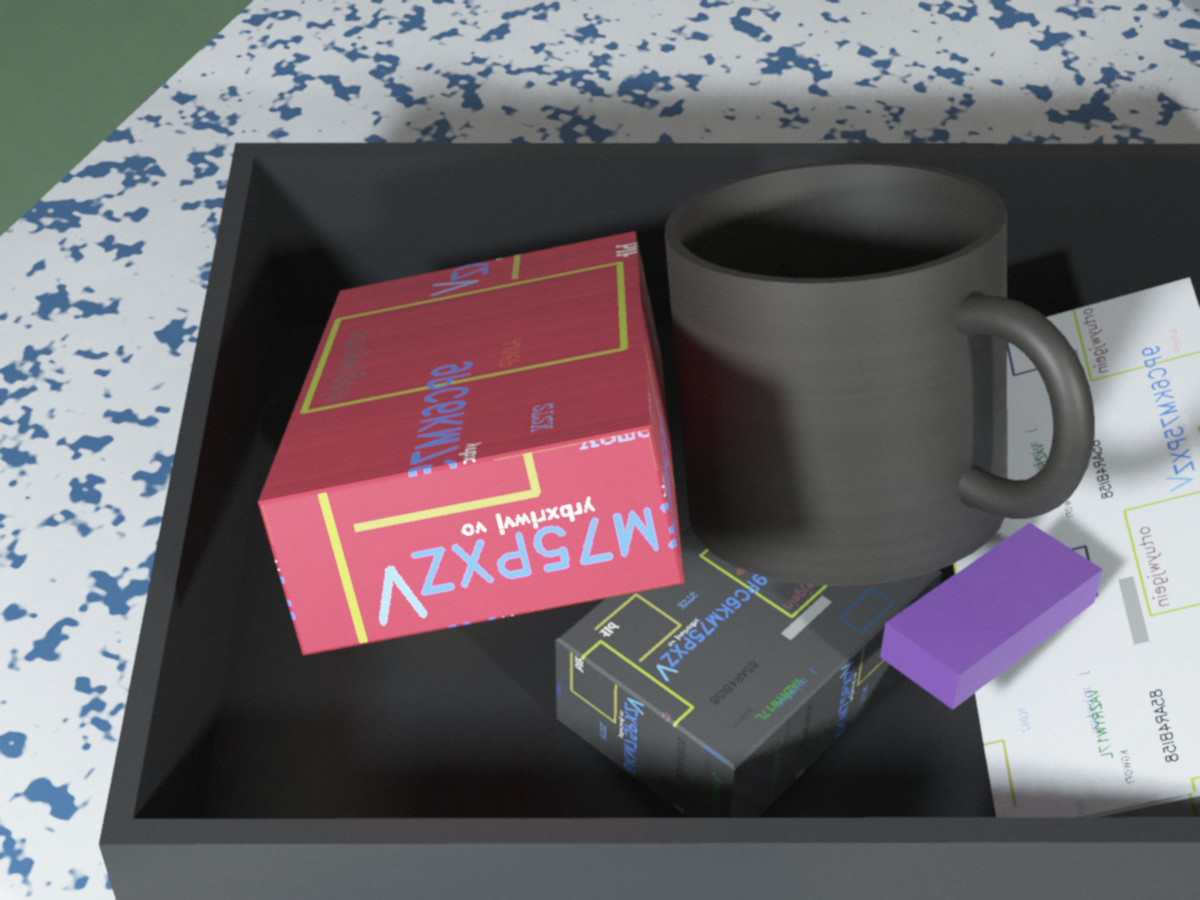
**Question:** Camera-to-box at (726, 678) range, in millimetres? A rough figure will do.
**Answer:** 537 mm.

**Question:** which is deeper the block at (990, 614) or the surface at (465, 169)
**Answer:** The surface at (465, 169).

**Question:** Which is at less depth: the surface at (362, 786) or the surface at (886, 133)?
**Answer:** The surface at (362, 786).

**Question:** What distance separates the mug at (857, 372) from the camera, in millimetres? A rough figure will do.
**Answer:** 498 mm.

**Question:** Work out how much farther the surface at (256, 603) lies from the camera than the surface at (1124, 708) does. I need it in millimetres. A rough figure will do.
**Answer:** 85 mm.

